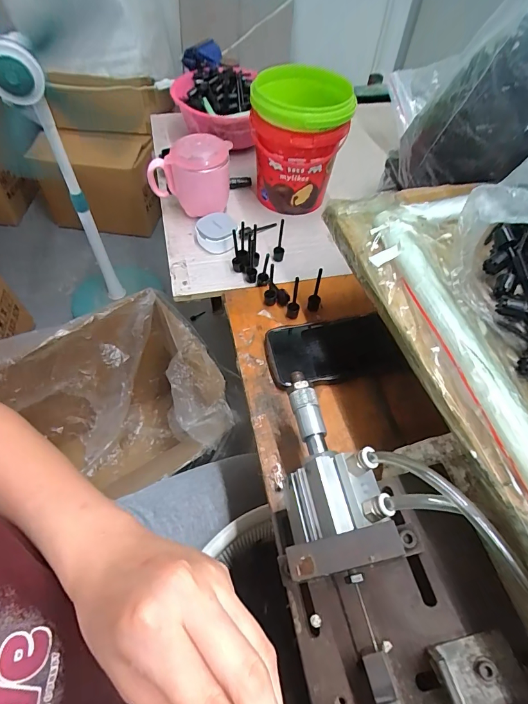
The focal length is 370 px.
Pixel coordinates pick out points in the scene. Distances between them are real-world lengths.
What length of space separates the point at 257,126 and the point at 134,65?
1.10 m

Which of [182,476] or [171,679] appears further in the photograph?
[182,476]

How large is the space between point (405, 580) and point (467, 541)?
54mm

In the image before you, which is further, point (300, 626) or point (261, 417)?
point (261, 417)

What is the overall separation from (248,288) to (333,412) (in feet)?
0.65

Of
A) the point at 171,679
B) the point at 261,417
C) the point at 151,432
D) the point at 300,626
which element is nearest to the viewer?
the point at 171,679

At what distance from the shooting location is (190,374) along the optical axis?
757 mm

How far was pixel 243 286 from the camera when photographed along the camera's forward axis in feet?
1.60

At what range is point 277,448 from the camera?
36.6cm

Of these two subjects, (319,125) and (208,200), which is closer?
(319,125)

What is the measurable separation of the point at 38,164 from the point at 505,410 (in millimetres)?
1604

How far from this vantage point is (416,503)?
236 millimetres

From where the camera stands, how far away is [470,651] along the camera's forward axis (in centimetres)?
24.0

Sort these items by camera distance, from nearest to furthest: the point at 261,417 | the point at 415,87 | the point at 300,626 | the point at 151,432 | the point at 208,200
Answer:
the point at 300,626 < the point at 261,417 < the point at 208,200 < the point at 415,87 < the point at 151,432

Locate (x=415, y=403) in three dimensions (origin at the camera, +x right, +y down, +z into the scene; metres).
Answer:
(0.163, 0.056, 0.403)

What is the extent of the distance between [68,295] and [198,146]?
114.5 centimetres

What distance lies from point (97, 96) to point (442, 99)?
847 mm

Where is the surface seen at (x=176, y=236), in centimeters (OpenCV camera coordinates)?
(-12.6, -16.6, 53.8)

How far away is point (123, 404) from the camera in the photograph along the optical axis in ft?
3.08

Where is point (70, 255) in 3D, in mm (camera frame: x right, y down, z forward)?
(-742, -368, 1437)

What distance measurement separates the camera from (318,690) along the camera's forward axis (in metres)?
0.25

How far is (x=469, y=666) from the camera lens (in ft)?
0.78

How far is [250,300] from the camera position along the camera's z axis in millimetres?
473
